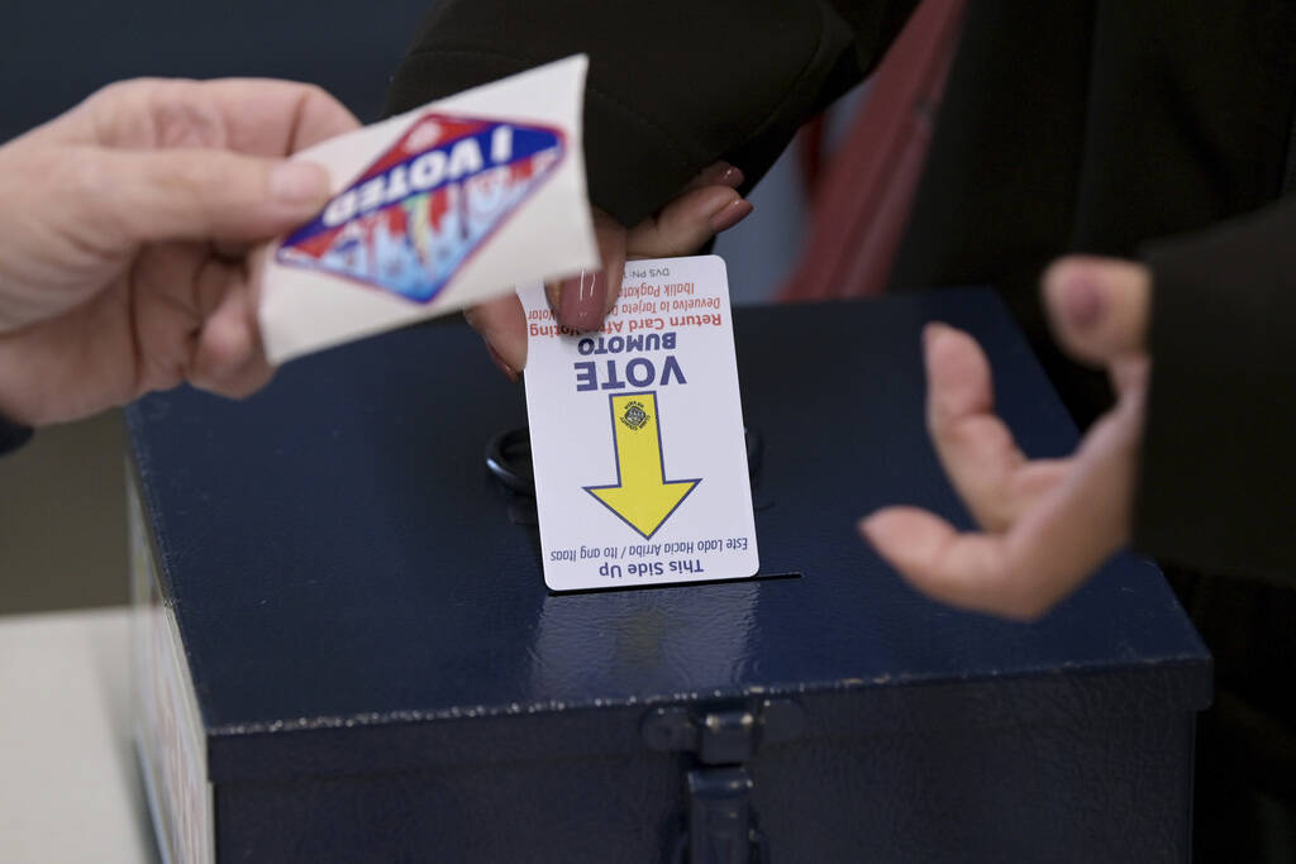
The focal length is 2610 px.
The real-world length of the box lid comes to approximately 27.0 centimeters.
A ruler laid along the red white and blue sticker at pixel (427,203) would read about 6.7 centimeters.
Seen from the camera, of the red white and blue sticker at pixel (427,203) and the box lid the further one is the box lid.
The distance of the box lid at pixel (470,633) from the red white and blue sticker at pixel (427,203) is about 15.1 centimeters.
